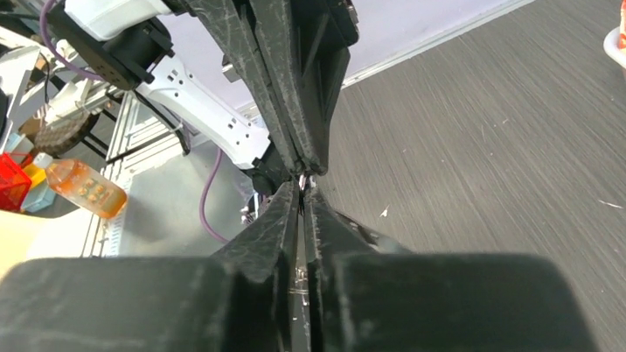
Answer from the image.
To put the orange bottle at [77, 181] dead centre, is aiming the camera a bit more to the right the correct fix? -> No.
In a list sorted by increasing x-coordinate, would an object exactly at the image centre come after or before the orange bottle at [77, 181]? -> After.
